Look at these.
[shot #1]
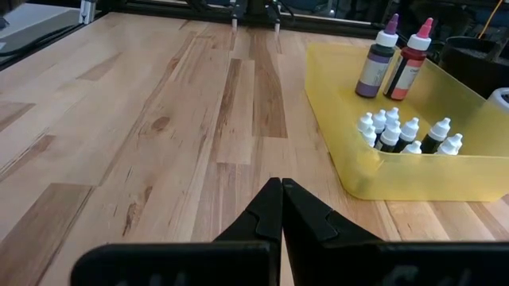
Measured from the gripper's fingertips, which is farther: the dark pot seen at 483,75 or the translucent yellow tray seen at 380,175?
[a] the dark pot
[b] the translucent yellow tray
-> [a]
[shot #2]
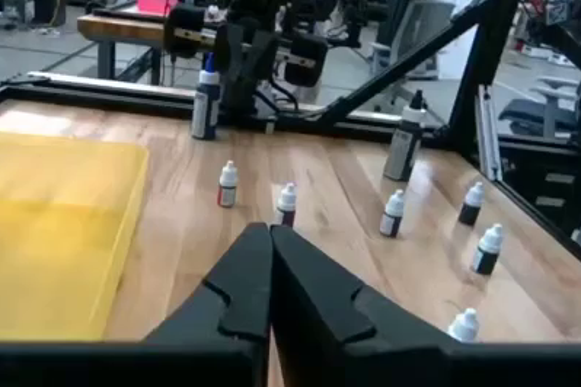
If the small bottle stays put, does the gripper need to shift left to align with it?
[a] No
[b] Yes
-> [a]
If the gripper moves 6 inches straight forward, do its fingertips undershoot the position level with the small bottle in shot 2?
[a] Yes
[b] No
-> [a]
